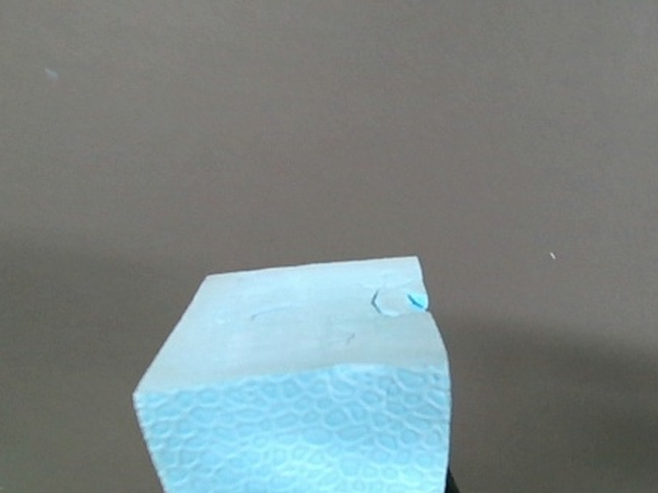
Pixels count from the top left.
(1) I want to know how far the spot at 335,393 is from the camera.
Solution: 10.7 cm
(2) Given the blue block located at 303,418 and the spot at 223,191, return the one farther from the camera.
Solution: the spot at 223,191
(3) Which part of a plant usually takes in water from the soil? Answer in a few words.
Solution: The roots
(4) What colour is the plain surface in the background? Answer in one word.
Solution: Grey
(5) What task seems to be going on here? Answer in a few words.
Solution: Handling a block
(6) Straight-line distance, the spot at 332,471 to the blue block located at 303,418?
Solution: 1.3 cm
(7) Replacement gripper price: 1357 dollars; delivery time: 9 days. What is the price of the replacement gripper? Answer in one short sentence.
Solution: The replacement gripper costs 1357 dollars.
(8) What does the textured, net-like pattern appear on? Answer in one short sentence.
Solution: The pattern is on the side of the light blue block.
(9) Depth of the spot at 332,471 from the viewer?
Solution: 11.2 cm
